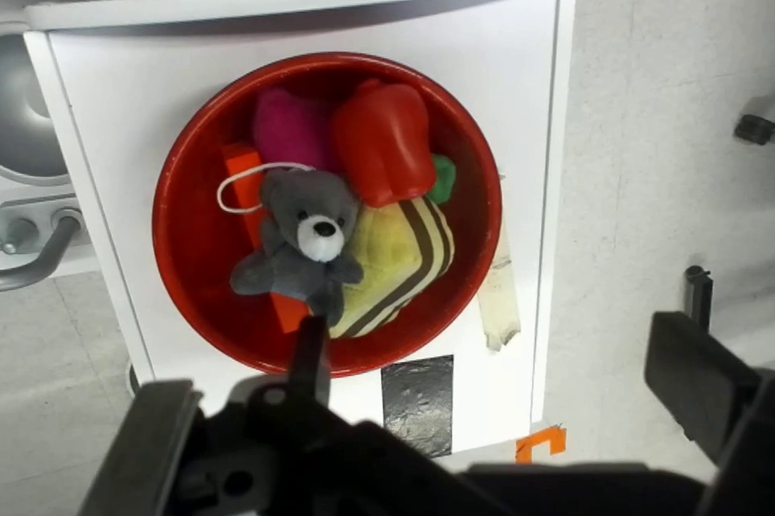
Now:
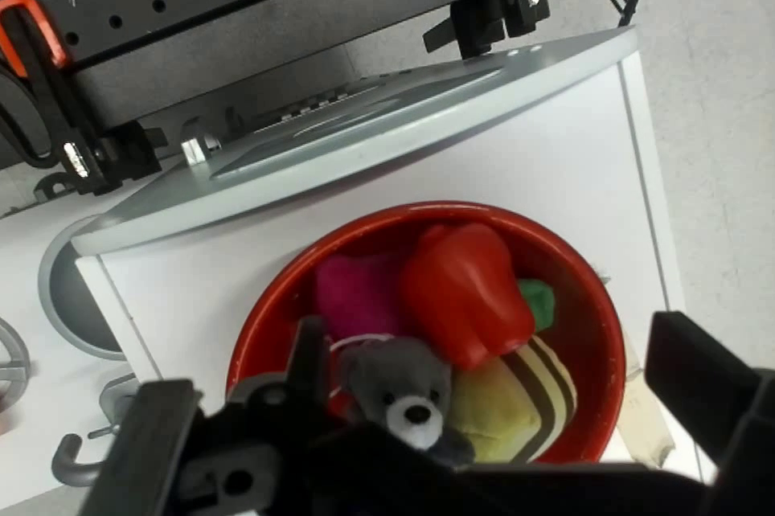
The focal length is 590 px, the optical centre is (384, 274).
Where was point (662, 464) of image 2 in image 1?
[507, 343]
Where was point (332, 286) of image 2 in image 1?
[270, 115]
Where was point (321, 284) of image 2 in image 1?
[260, 111]
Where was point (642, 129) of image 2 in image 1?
[560, 52]
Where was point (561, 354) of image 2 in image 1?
[449, 220]
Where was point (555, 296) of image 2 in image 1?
[456, 174]
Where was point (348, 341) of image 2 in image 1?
[276, 165]
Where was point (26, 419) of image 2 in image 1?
out of view
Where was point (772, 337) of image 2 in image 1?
[629, 302]
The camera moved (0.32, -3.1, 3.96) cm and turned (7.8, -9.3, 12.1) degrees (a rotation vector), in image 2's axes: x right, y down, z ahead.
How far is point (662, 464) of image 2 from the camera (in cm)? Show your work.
Same point in image 1: (507, 343)
Lens distortion: small
Without the rotation = (507, 343) rotated by (-7.8, 9.3, -12.1) degrees = (637, 391)
Shift in y = 391 - 464 = -73 px
Pixels from centre = 391 - 274 = 117 px
Depth = (focal length × move down - pixels from centre × move ahead) / shift = (590 × (-3.1) - 117 × 3.96) / (-73) = (-1829 - 463.32) / (-73) = -2292.32 / (-73) = 31.4 cm
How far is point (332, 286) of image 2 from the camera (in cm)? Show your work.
Same point in image 1: (270, 115)
Lens distortion: small
Without the rotation = (270, 115) rotated by (-7.8, 9.3, -12.1) degrees = (347, 217)
Shift in y = 217 - 286 = -69 px
Pixels from centre = 217 - 274 = -57 px
Depth = (focal length × move down - pixels from centre × move ahead) / shift = (590 × (-3.1) - (-57) × 3.96) / (-69) = (-1829 - (-225.72)) / (-69) = -1603.28 / (-69) = 23.2 cm
